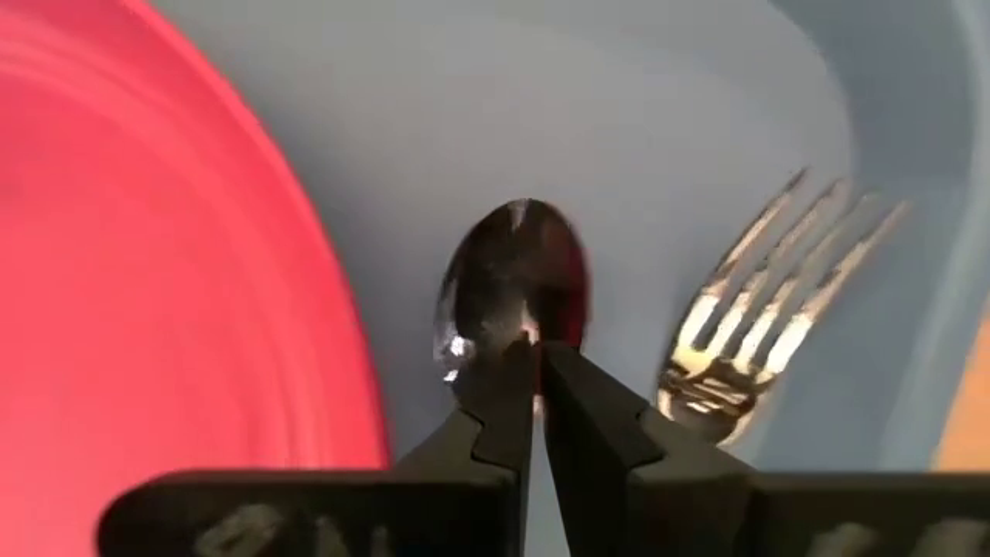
what is distance of the spoon near (518, 287) to the camera
(Unit: inches)
Answer:
4.3 inches.
what is distance of the fork near (768, 310) to the camera
(Unit: inches)
Answer:
4.4 inches.
Quick one: is the fork near (768, 310) leftward of the tool tip?
Answer:
No.
Which way and how far, horizontally and vertically, to line the fingers up with the spoon near (518, 287) in inches?
Answer:
0.2 inches to the left, 0.6 inches up.
Vertically, in the gripper's view, how far is the fork near (768, 310) from the jaws' center line in inches?
Answer:
0.4 inches up.
